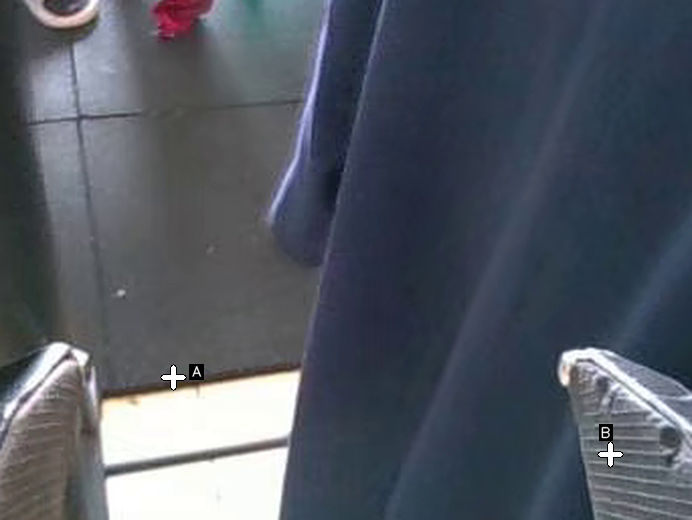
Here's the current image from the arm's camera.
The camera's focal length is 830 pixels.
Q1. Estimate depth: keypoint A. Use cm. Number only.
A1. 91.7

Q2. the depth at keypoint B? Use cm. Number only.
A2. 10.4

